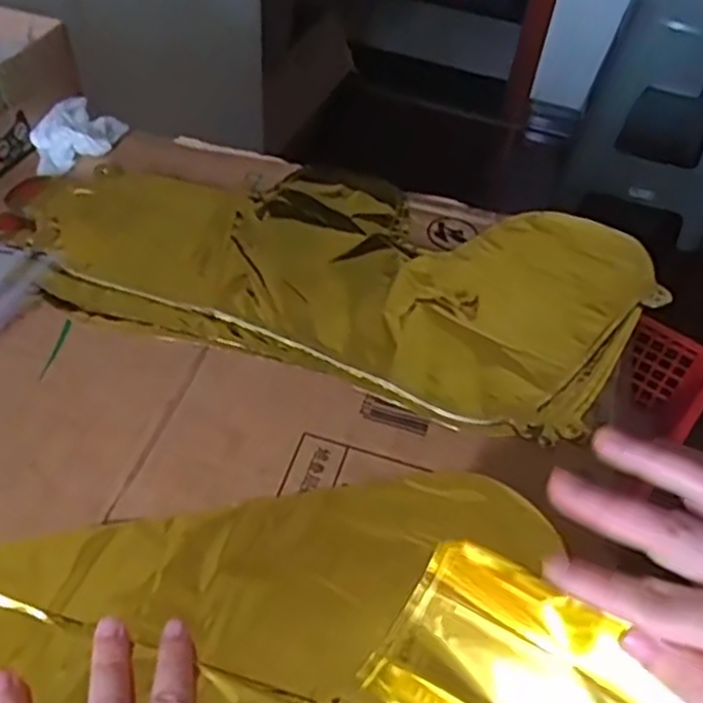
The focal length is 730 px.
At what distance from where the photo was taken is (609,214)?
1.933 meters

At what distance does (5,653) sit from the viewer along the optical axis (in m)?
0.319

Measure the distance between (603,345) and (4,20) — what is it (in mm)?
530

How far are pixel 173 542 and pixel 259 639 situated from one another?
6.4 centimetres

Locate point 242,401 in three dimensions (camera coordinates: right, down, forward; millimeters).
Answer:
(-63, 29, 422)

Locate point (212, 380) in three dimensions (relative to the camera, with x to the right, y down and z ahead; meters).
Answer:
(-0.081, 0.017, 0.428)

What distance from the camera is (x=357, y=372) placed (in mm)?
437

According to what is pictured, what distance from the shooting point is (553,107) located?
2299mm

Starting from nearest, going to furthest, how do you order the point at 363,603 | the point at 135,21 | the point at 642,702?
1. the point at 642,702
2. the point at 363,603
3. the point at 135,21

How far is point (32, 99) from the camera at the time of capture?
55.9cm

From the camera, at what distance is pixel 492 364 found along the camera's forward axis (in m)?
0.448

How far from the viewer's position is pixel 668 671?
25.3 centimetres

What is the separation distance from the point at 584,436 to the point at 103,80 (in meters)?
1.189

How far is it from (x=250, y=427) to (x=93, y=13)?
109.2cm

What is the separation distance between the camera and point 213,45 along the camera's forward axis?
1302mm

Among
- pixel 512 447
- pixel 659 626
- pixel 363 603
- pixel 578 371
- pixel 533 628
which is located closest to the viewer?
pixel 659 626

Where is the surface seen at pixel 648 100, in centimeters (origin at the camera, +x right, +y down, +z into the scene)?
(84.8, -71.9, 209.3)

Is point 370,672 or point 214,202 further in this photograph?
point 214,202

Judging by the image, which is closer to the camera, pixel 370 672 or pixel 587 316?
pixel 370 672

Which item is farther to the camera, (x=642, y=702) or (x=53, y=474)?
(x=53, y=474)

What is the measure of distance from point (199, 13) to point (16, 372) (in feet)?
3.351

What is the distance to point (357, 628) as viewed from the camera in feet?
1.110

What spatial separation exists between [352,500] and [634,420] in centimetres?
69.3
